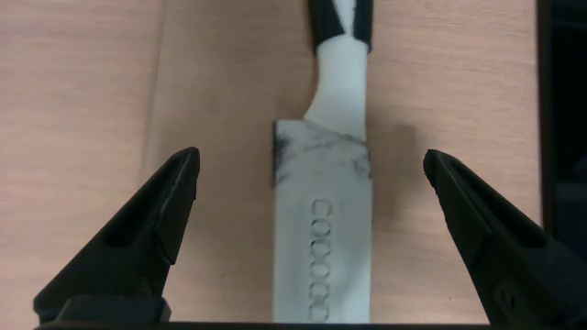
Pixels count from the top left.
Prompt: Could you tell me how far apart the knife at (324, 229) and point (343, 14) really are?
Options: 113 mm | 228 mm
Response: 113 mm

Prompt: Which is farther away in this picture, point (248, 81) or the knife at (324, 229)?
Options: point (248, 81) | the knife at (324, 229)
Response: point (248, 81)

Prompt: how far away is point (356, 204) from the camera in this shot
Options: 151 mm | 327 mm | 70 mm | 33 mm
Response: 151 mm

